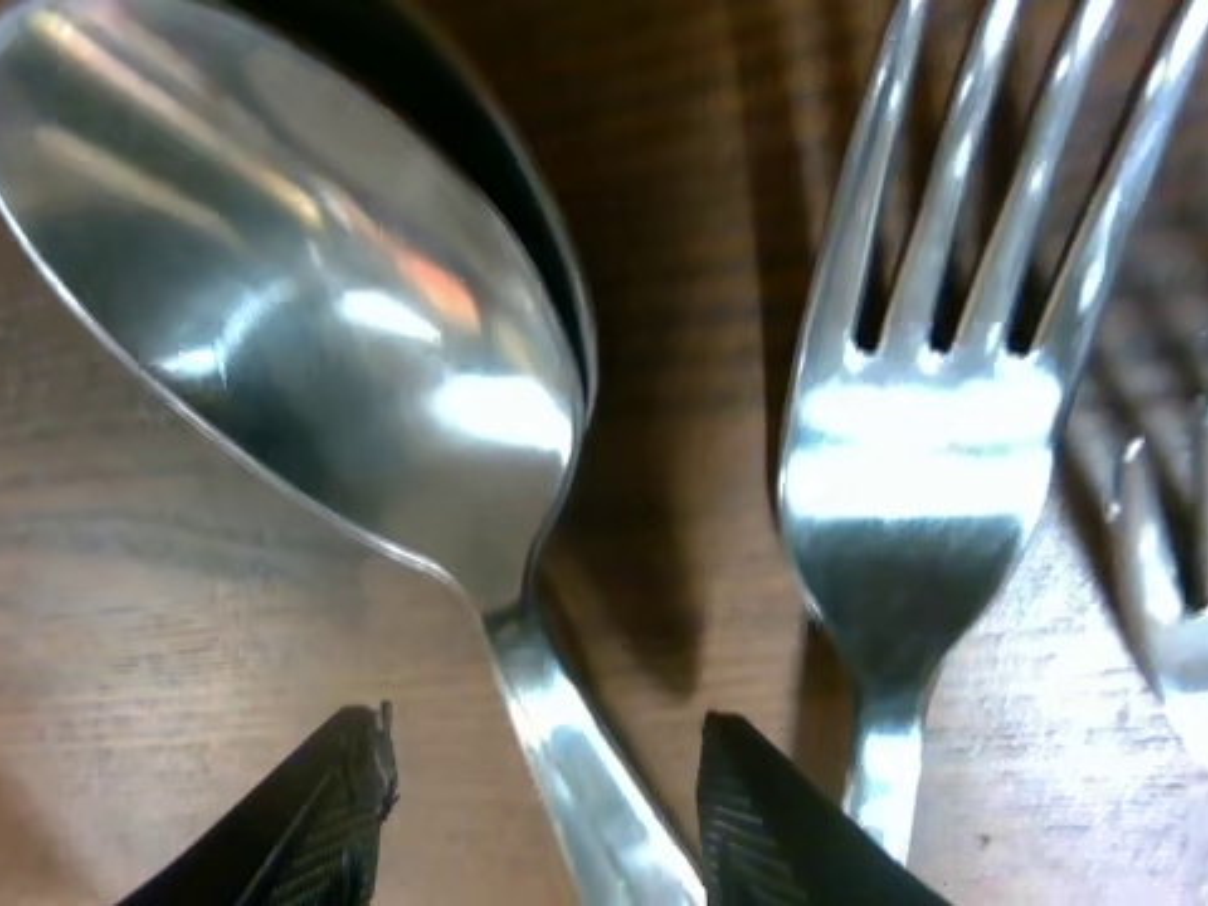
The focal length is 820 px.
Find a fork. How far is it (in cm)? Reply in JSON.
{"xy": [919, 424], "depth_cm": 8.0}
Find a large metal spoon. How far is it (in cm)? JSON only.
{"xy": [257, 237], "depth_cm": 7.7}
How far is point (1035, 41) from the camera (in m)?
0.069
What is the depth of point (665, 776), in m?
0.112
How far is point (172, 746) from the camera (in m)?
0.133
